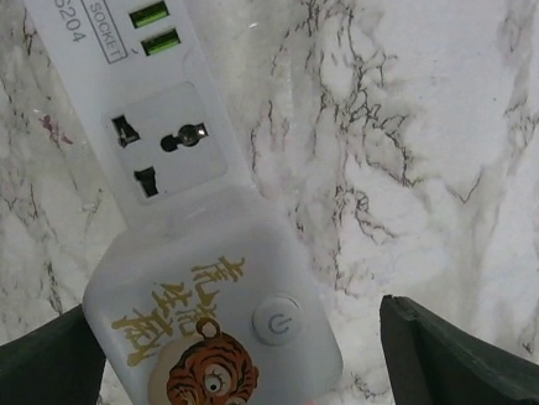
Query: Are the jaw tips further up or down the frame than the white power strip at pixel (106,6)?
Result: In the frame, the jaw tips appear further down.
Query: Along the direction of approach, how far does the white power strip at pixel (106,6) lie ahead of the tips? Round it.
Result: 8 cm.
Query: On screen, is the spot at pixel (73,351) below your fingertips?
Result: Yes.
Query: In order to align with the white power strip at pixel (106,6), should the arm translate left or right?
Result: The white power strip at pixel (106,6)? left.
